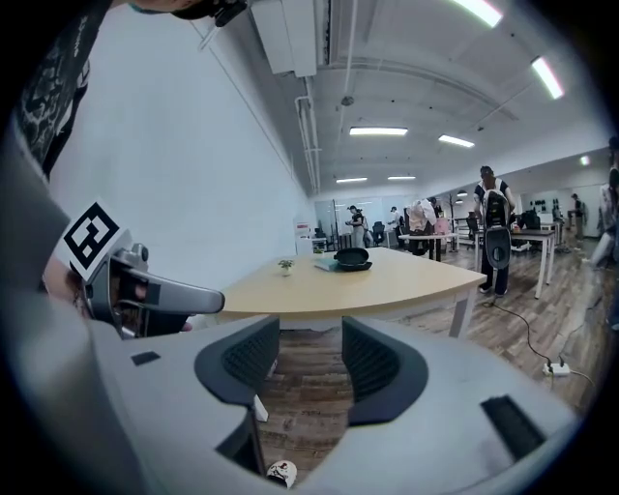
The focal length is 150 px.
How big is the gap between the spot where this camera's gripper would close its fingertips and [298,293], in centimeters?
38.7

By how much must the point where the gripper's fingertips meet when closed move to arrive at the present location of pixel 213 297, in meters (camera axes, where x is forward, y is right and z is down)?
(0.022, -0.093, 0.003)

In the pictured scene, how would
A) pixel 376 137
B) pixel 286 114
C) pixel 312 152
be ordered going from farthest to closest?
pixel 376 137, pixel 312 152, pixel 286 114

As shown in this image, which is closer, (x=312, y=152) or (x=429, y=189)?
(x=312, y=152)

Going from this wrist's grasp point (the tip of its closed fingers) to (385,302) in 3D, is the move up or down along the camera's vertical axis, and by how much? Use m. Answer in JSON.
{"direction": "down", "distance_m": 0.100}

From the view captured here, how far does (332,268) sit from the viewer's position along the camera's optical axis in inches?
27.24

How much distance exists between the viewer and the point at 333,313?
347mm

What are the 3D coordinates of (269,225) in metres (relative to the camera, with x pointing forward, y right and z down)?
(1.414, -0.412, -0.177)

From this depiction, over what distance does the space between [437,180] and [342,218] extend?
4.01 meters

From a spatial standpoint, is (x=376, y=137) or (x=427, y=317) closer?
(x=427, y=317)

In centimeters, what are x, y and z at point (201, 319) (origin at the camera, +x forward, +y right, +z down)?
(46.8, -44.1, 30.9)

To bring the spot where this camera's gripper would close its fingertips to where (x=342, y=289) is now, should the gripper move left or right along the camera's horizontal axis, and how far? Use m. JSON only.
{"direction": "right", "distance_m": 0.114}

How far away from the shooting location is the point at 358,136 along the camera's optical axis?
11.403 ft

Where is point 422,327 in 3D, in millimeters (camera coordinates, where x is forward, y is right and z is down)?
(1047, 1039, 782)

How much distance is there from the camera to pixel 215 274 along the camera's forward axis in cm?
60.2

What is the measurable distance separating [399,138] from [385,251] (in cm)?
448.9

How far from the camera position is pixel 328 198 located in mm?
5224

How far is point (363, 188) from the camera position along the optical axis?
501.5 cm

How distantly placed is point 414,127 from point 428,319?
4.50 meters

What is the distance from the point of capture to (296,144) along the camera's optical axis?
3.40m

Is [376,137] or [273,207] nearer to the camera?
[273,207]

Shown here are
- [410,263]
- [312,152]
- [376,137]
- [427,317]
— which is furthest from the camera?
[376,137]

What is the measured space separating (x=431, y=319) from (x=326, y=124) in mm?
4169

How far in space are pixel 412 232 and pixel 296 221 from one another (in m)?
2.06

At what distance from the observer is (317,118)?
8.901 feet

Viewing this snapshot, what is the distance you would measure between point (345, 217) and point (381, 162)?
2.58 m

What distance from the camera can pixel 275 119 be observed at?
1.84 meters
